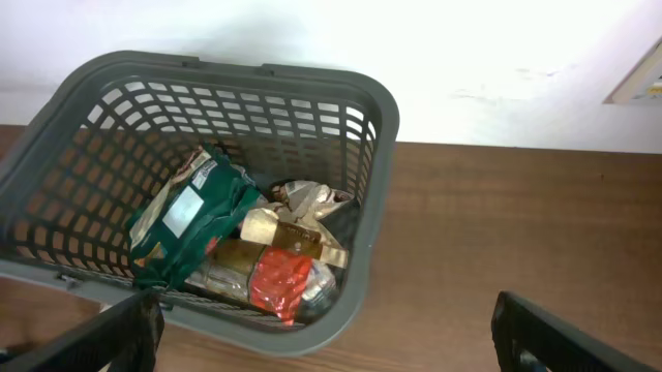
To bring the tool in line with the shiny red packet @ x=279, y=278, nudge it left.
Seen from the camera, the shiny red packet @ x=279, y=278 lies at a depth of forty-five centimetres.
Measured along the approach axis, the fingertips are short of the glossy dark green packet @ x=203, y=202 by thirty-two centimetres.
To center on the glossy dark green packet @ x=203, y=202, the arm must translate left.
